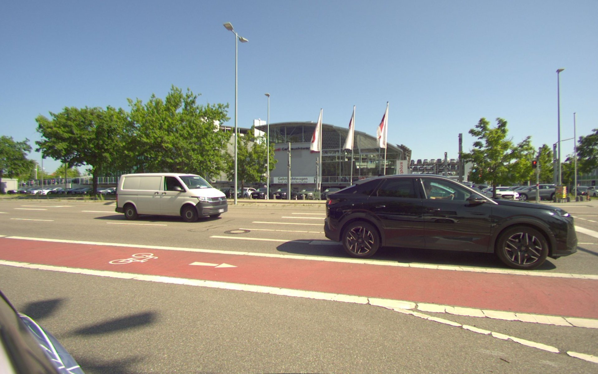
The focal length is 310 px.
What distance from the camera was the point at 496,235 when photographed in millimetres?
5311

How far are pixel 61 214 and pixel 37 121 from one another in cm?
2536

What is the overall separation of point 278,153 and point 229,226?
40.7m

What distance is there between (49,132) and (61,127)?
183 centimetres

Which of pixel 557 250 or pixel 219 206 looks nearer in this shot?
pixel 557 250

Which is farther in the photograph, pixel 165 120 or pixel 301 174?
pixel 301 174

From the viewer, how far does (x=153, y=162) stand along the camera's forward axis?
34507mm

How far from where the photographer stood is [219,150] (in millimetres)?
40212

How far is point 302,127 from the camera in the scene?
165ft

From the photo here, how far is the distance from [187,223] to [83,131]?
3166cm

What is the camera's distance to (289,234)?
9.25 m

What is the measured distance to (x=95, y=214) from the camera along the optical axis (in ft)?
54.2

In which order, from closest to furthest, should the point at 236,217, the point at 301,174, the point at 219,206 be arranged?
the point at 219,206 < the point at 236,217 < the point at 301,174

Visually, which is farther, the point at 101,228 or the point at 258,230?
the point at 101,228

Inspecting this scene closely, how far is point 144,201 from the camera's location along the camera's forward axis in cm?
1267

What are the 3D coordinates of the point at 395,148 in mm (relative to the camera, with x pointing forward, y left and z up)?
(44514, -14424, 5241)

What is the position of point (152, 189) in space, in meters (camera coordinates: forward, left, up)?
(12.64, 5.76, -0.16)

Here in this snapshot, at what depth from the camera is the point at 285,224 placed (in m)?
11.7

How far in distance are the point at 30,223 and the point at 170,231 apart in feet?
24.5

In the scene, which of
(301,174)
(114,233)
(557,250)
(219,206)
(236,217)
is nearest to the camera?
(557,250)

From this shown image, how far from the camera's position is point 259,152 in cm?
3396

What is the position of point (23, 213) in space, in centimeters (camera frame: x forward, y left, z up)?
(1750, 1527, -150)

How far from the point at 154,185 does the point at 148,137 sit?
23.0 m
